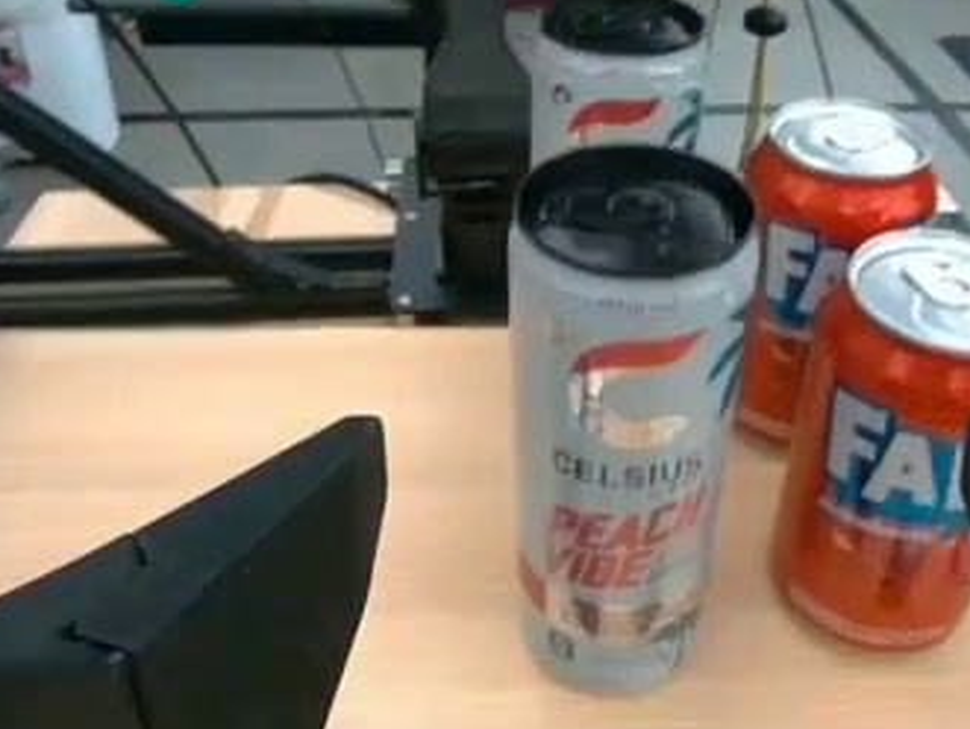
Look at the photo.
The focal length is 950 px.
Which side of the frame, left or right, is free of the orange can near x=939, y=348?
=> left
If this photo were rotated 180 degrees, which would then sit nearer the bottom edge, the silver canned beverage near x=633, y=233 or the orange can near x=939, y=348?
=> the silver canned beverage
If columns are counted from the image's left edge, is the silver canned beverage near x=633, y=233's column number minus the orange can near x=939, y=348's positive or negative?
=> negative
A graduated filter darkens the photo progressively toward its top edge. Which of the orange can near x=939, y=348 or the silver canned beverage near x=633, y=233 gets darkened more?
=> the silver canned beverage
